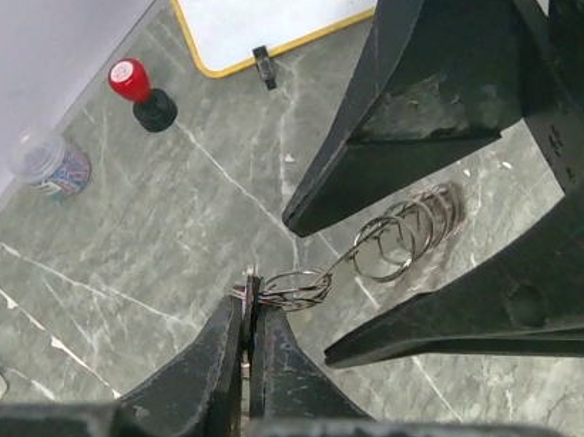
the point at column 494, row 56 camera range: 13.5 centimetres
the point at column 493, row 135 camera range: 16.7 centimetres
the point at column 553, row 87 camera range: 12.9 centimetres
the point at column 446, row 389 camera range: 40.4 centimetres
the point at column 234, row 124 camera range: 55.3 centimetres
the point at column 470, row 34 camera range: 12.5 centimetres
